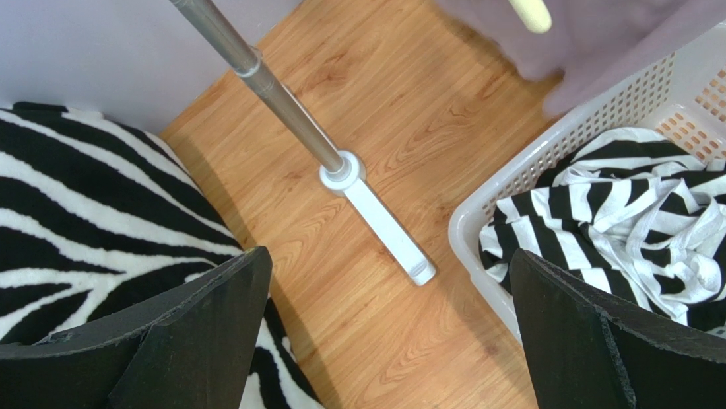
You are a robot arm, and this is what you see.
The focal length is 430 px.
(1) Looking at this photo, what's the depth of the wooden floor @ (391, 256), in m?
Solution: approx. 0.545 m
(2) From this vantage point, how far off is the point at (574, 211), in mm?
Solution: approx. 380 mm
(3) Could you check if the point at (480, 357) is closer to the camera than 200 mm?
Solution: nope
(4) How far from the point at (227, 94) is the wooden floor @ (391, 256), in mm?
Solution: approx. 391 mm
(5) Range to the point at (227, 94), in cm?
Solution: approx. 71.1 cm
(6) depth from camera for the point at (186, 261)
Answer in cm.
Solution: approx. 48.0 cm
